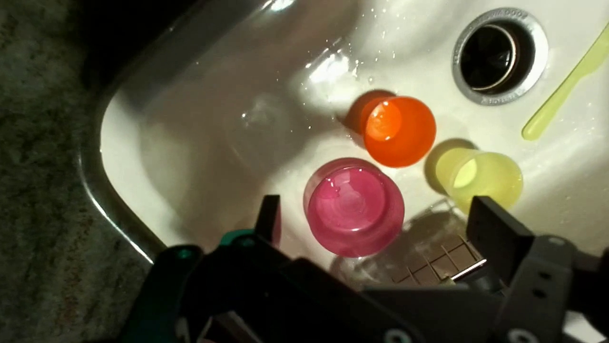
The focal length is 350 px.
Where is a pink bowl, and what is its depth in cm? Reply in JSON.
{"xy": [354, 209], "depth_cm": 46.9}
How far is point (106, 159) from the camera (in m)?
0.263
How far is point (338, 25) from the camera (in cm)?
40.6
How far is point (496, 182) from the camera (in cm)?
41.0
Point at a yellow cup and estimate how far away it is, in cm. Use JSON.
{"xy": [480, 176], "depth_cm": 43.4}
